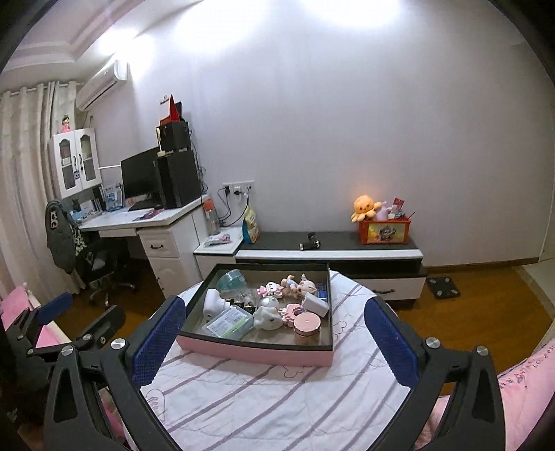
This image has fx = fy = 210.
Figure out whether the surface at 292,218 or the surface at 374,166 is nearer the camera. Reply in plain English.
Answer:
The surface at 374,166 is closer to the camera.
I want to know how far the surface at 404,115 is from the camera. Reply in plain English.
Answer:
Maybe 1.06 m.
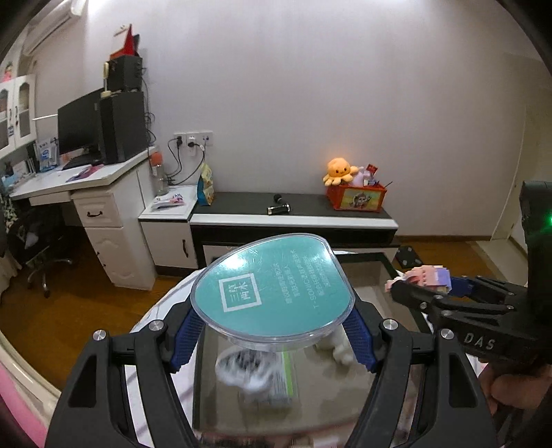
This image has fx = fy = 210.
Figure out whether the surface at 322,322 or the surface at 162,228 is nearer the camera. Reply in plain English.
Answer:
The surface at 322,322 is closer to the camera.
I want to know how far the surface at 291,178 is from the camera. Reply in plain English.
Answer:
Maybe 1.32 m.
